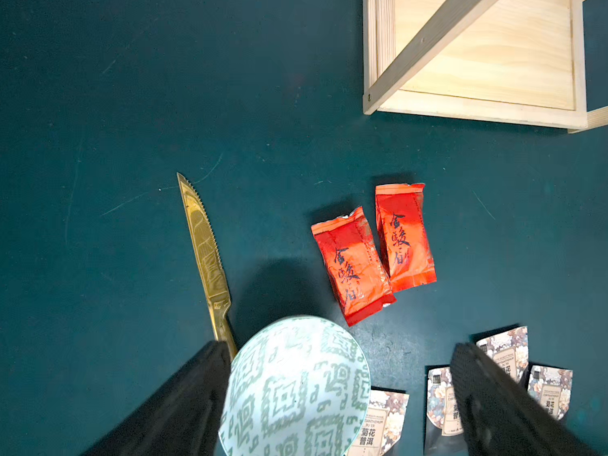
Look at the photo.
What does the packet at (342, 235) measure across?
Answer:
0.049 metres
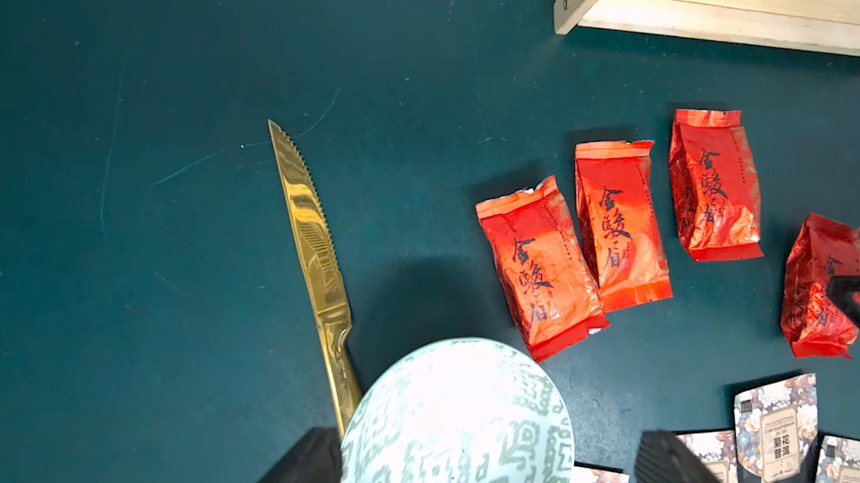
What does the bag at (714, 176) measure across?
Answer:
0.057 metres
